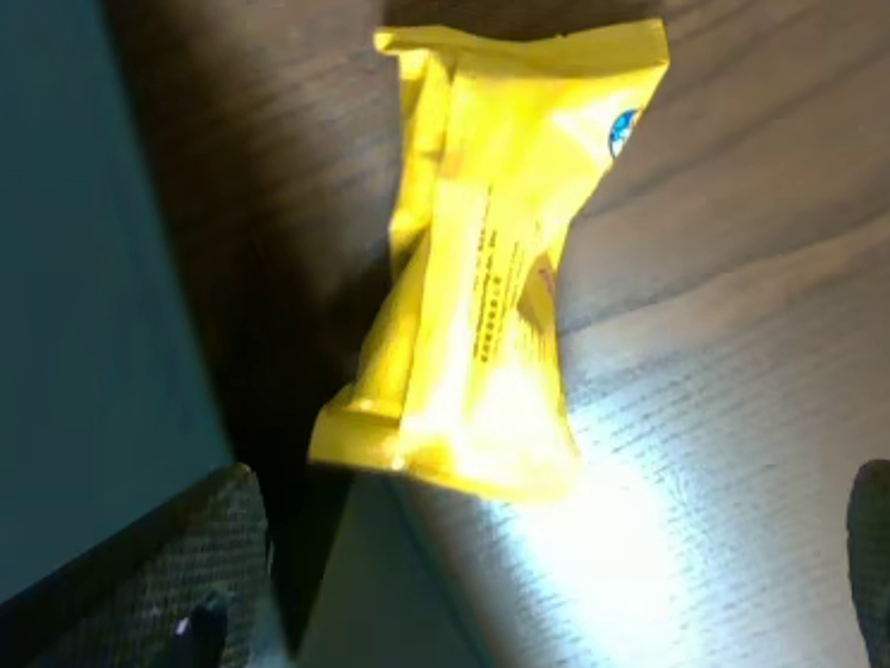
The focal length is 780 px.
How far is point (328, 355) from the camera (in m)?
0.208
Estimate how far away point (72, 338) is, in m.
0.152
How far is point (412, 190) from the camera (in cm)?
17.9
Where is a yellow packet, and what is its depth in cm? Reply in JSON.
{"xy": [522, 111], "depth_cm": 16.1}
